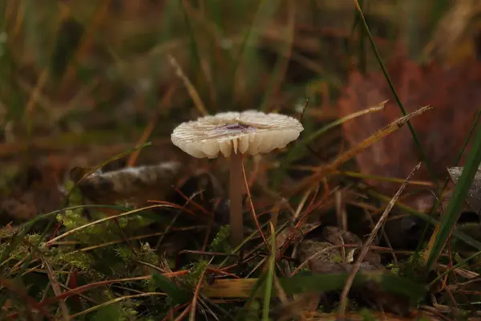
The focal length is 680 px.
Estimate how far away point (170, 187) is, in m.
0.175
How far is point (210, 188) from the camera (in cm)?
17.6
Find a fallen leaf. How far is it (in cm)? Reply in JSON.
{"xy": [130, 184], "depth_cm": 17.0}
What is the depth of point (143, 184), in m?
0.171
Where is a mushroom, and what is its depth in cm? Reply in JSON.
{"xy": [236, 145], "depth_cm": 14.6}
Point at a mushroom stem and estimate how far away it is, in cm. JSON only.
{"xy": [236, 199], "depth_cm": 15.7}
